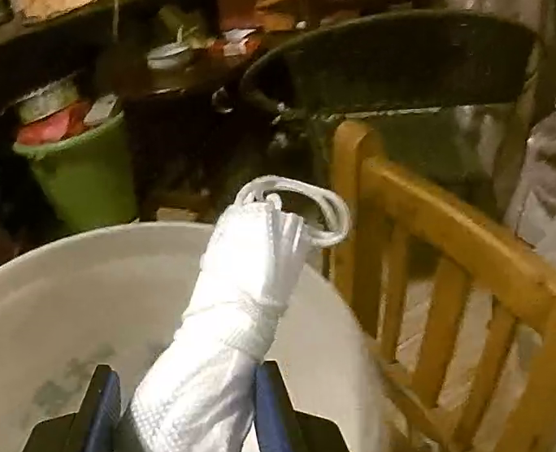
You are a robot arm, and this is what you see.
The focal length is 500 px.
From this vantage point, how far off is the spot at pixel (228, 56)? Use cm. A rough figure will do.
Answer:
approximately 100 centimeters
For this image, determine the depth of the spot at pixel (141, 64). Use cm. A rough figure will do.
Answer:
approximately 104 centimeters
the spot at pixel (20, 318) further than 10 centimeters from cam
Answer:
yep
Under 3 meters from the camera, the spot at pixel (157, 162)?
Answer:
yep
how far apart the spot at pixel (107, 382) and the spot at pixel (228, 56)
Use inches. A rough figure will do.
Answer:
approximately 39 inches
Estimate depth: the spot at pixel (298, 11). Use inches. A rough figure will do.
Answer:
approximately 47 inches
